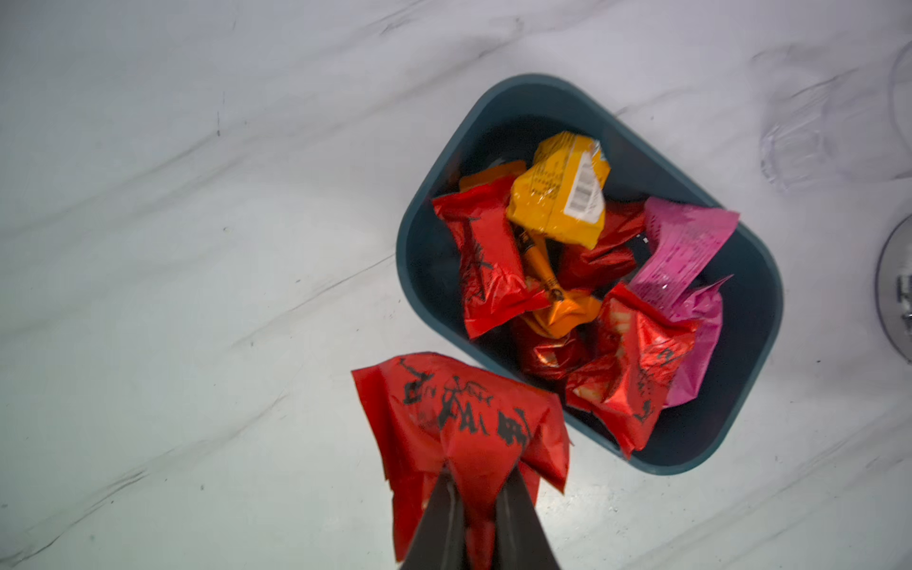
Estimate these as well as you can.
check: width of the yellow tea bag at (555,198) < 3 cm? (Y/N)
N
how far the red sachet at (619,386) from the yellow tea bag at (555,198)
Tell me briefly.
Best guess: 10.0 cm.
